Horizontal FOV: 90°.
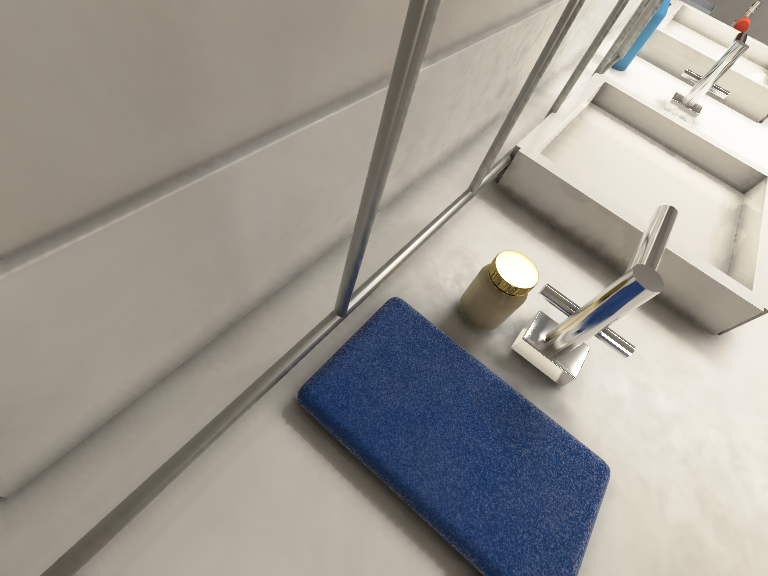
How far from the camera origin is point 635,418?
19.59 inches

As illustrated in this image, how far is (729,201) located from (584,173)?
1.129 feet

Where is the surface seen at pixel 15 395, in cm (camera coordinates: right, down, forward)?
(-24.3, 7.1, 25.5)

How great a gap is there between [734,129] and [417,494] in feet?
4.45

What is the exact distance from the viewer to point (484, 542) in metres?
0.35

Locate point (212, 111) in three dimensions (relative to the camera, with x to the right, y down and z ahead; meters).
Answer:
(-0.110, -0.113, 0.247)

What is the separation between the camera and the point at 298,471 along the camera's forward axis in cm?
37.7

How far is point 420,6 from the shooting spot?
0.574ft

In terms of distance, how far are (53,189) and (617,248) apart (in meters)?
0.69

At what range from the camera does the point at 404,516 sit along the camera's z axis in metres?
0.38

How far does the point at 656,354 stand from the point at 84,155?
0.69 m

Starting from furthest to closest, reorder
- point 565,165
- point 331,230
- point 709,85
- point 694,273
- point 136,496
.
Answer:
1. point 709,85
2. point 565,165
3. point 694,273
4. point 331,230
5. point 136,496

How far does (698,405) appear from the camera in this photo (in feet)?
1.75

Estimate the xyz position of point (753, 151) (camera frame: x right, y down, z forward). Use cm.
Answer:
(99.0, -36.6, 103.4)

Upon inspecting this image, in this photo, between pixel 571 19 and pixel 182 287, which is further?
pixel 571 19

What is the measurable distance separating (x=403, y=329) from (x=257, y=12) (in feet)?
1.07

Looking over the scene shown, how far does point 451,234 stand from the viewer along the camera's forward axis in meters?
0.60

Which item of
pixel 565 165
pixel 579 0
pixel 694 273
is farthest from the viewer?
pixel 565 165

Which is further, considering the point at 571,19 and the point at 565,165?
the point at 565,165

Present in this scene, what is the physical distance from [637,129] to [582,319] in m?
0.69

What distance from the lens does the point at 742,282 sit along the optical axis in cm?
60.5

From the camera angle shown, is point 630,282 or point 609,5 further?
point 609,5

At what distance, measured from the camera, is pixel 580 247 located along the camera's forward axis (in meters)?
0.66
